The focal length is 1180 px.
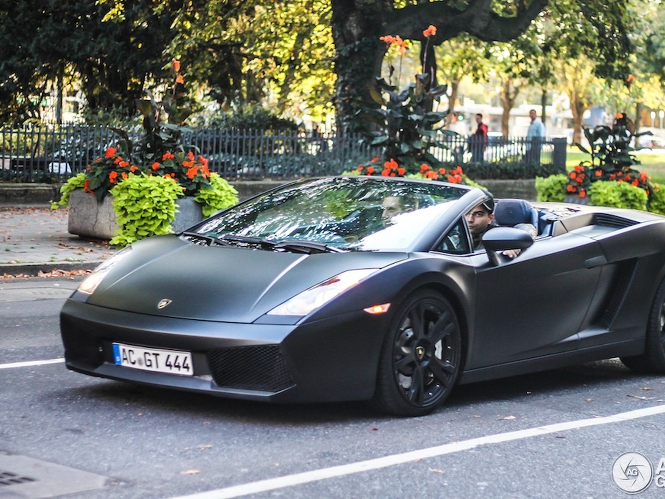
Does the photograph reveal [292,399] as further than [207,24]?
No

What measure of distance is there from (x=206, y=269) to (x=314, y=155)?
1907 cm

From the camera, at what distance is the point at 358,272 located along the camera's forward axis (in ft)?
18.9

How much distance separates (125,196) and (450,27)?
52.1 feet

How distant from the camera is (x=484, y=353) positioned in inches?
253

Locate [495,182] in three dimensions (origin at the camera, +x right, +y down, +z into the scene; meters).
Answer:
(3.92, -1.60, 28.30)

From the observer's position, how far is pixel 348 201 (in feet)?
22.3

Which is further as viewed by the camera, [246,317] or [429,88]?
[429,88]

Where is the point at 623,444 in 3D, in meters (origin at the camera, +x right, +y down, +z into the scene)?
(1.42, 0.95, 5.74)

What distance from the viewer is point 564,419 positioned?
6300mm

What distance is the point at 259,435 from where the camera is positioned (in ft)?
18.1

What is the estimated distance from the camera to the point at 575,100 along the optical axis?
77835 millimetres

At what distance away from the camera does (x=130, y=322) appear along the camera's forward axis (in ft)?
18.7

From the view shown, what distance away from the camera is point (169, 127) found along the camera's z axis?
15101 millimetres

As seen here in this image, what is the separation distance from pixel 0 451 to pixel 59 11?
26.5 m

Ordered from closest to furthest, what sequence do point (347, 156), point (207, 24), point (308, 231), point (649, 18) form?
point (308, 231) → point (347, 156) → point (207, 24) → point (649, 18)

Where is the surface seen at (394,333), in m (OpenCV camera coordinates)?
(0.31, 0.41, 5.79)

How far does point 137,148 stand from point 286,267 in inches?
388

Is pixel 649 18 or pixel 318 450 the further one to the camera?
pixel 649 18

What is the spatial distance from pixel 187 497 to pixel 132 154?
1117 cm

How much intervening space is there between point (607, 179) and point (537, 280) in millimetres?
13120

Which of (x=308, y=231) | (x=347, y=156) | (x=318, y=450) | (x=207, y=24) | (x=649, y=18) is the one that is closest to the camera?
(x=318, y=450)

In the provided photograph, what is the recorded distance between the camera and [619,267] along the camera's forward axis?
24.2 ft
